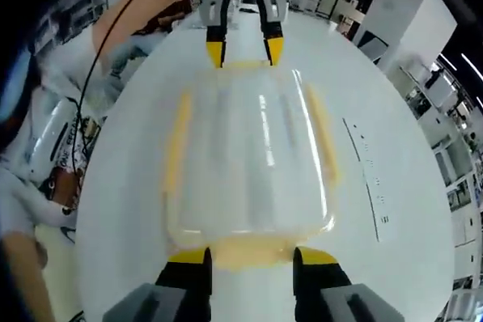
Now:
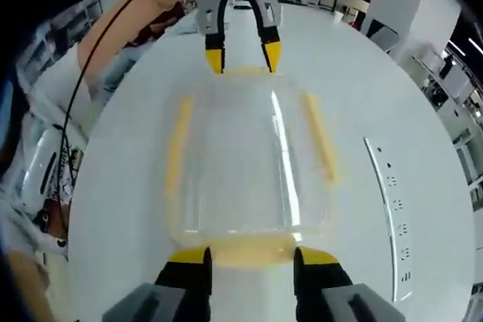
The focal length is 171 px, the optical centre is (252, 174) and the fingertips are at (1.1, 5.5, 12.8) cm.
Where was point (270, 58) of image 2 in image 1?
[272, 53]
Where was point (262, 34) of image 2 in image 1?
[265, 29]
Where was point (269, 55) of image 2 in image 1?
[271, 50]
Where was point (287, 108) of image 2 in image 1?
[289, 101]
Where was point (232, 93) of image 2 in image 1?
[232, 86]
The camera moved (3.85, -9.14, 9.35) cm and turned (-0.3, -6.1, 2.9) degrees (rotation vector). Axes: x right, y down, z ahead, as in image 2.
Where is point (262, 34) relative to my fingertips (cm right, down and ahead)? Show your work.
Same point in image 1: (265, 29)
Lens distortion: too large to triangulate
Depth ≈ 15.9 cm
Right of the camera ≈ 1.3 cm
Down from the camera ≈ -17.4 cm
From the fingertips = (right, down, depth) - fingertips = (1.3, -17.4, 15.9) - (1.1, 5.5, 12.8) = (0.2, -22.9, 3.1) cm
Between the fingers? no
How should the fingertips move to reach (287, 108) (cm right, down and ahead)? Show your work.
Same point in image 1: (289, 101)
Lens distortion: too large to triangulate
Depth ≈ 27.0 cm
Right of the camera ≈ 6.0 cm
Down from the camera ≈ -11.1 cm
From the fingertips = (right, down, depth) - fingertips = (6.0, -11.1, 27.0) - (1.1, 5.5, 12.8) = (4.9, -16.6, 14.2) cm
Between the fingers? no
